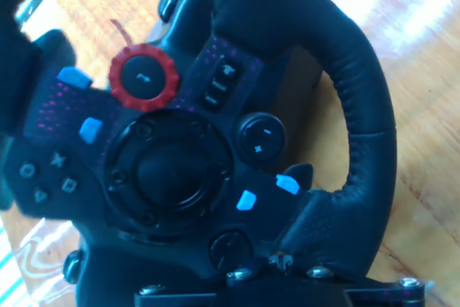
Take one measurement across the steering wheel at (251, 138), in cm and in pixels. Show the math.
Real size: about 21.7 cm
Endpoints: (3, 172), (394, 120)
Size in pixels = sqrt((394 - 3)^2 + (172 - 120)^2) = 394 px
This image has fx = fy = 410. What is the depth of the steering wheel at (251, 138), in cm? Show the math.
Distance = focal length * real size / size in pixels = 410 * 21.7 / 394 = 22.6 cm
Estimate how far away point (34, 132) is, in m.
0.209
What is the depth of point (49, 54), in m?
0.215
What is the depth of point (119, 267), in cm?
26.8
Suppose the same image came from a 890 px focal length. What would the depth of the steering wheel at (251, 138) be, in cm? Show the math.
Distance = focal length * real size / size in pixels = 890 * 21.7 / 394 = 49.0 cm
